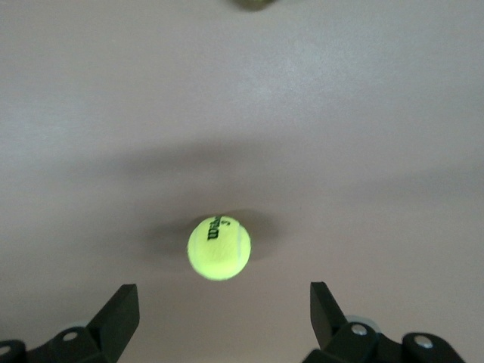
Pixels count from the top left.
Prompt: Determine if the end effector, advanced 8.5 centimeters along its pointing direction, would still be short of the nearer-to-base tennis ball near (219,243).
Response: yes

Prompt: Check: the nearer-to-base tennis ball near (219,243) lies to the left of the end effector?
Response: yes

